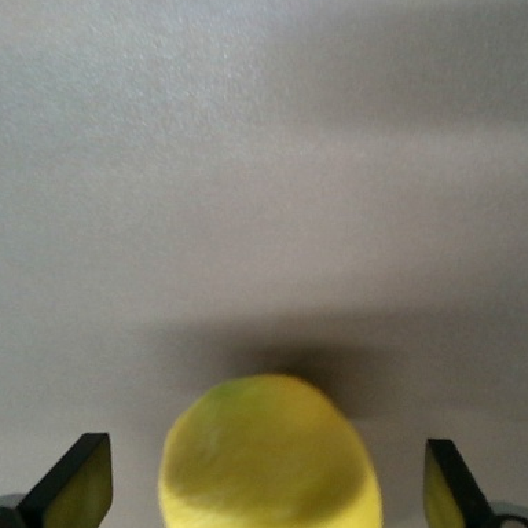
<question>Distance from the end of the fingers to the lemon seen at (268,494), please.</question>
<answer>2.9 centimeters</answer>
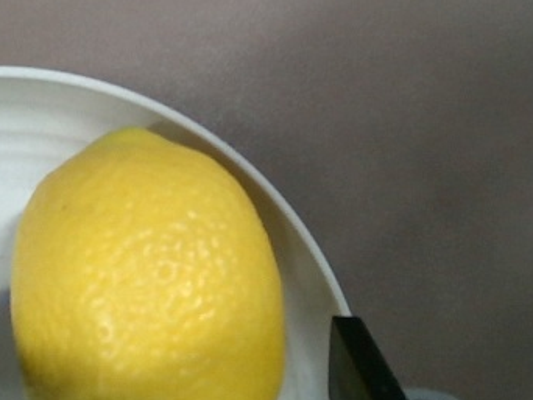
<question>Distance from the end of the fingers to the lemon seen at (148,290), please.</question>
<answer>5.0 centimeters</answer>
